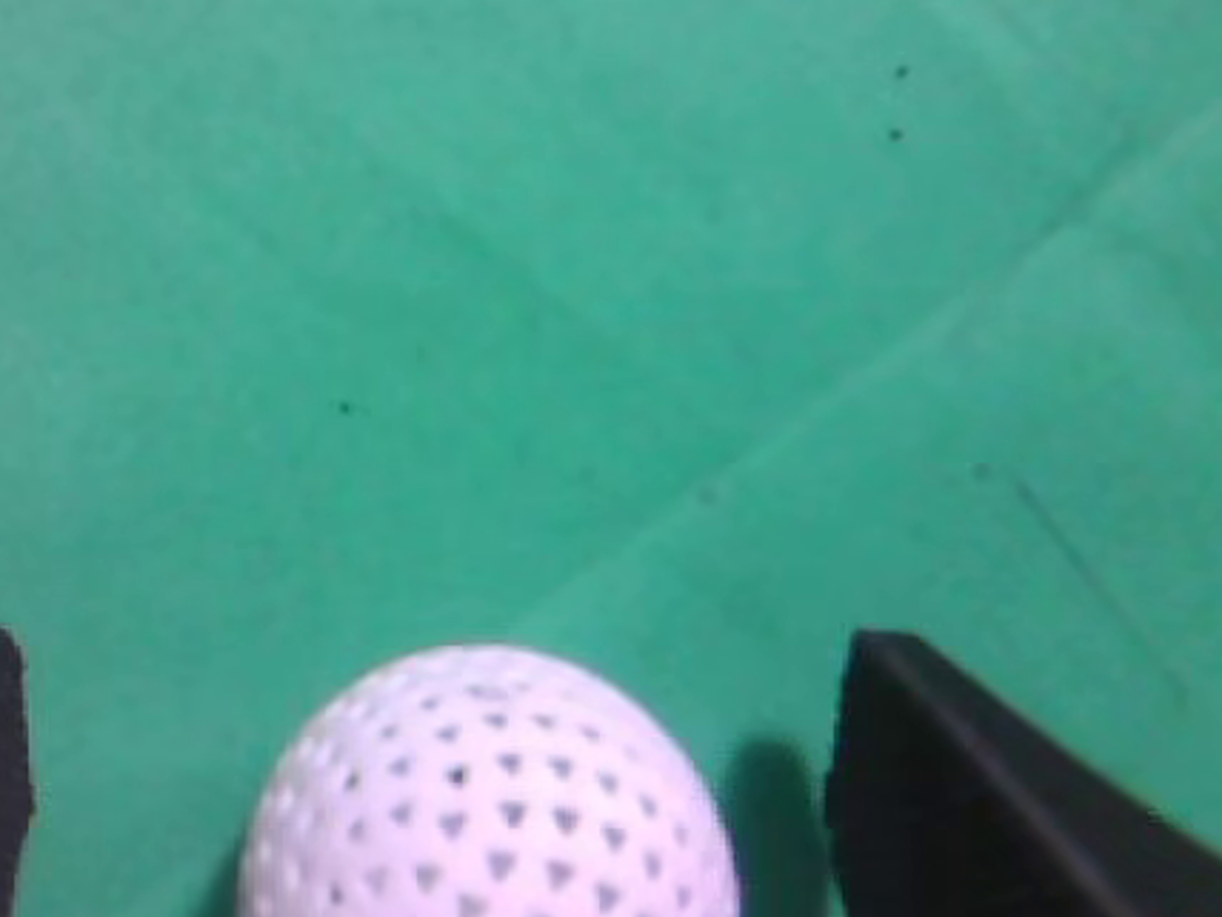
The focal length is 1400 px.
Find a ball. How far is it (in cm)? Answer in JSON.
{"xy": [489, 895], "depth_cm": 9.7}
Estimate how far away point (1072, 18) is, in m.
0.14
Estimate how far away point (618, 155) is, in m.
0.14
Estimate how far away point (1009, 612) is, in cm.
14.2
